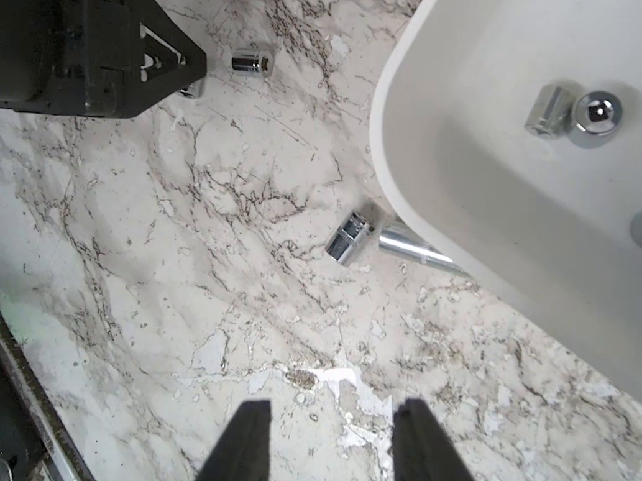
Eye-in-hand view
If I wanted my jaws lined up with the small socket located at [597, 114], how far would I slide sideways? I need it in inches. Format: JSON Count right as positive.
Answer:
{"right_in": 4.6}
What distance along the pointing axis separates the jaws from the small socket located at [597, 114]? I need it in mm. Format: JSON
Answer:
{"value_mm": 112}
